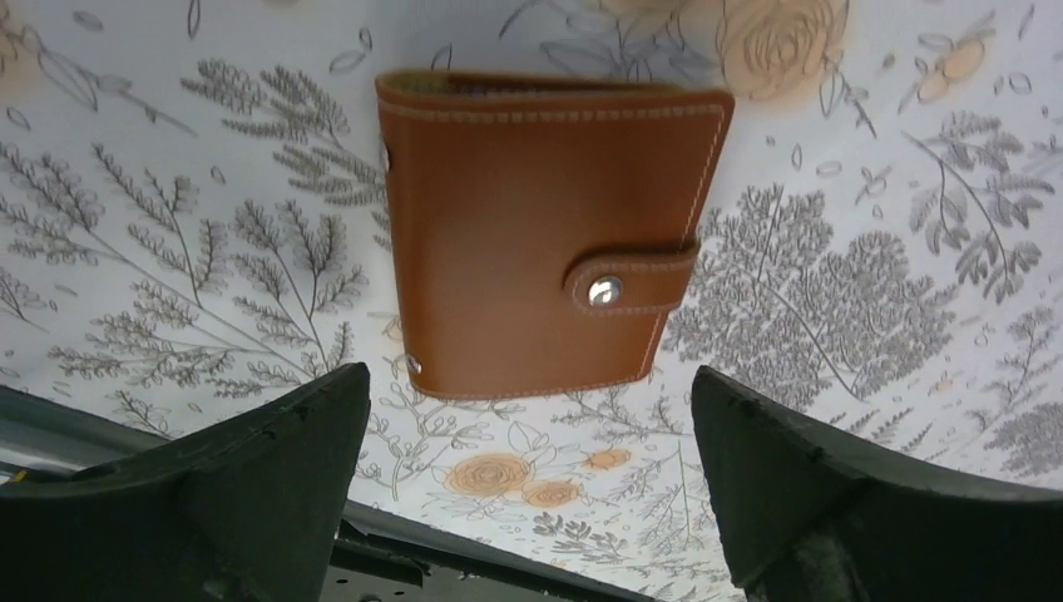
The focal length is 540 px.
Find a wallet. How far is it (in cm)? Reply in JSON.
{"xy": [548, 169], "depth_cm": 12.2}
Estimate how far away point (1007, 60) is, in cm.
13.5
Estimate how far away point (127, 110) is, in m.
0.115
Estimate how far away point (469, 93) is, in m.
0.121
